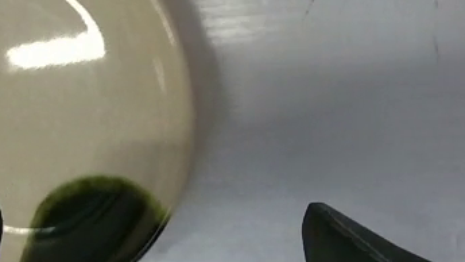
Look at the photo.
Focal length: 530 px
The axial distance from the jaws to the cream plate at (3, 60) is 7.0 cm.
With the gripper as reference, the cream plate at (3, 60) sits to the left.
